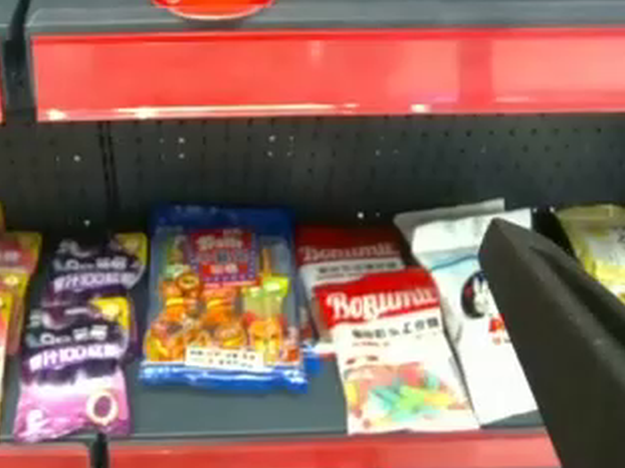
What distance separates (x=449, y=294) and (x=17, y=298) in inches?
17.66

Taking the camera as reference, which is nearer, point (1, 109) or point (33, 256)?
point (1, 109)

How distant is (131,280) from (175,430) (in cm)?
17.8

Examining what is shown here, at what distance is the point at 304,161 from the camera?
30.34 inches

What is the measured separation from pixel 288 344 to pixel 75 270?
0.249 meters

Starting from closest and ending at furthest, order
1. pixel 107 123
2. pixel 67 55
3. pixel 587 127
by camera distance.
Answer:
1. pixel 67 55
2. pixel 107 123
3. pixel 587 127

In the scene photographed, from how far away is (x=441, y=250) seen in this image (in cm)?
74.7

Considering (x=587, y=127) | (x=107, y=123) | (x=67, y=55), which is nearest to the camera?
(x=67, y=55)

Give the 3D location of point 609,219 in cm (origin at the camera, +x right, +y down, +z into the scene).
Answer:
(34.7, -1.5, 87.9)

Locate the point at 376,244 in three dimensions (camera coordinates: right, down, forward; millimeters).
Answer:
(69, 13, 783)

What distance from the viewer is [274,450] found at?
24.34 inches

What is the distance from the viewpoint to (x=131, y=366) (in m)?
0.636

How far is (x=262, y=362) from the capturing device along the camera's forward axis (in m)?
0.640

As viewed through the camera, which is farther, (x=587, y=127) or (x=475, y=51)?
(x=587, y=127)

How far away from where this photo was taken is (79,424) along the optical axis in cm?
58.0

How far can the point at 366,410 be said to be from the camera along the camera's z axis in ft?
2.118

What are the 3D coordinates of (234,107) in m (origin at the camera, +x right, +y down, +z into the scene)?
(-0.039, -0.062, 0.329)

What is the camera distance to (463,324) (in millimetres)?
706

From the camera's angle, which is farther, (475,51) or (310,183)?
(310,183)

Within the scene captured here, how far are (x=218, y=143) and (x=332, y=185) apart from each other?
0.490ft

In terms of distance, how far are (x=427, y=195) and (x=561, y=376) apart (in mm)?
735

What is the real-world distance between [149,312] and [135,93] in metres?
0.377

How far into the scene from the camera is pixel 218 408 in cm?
62.5
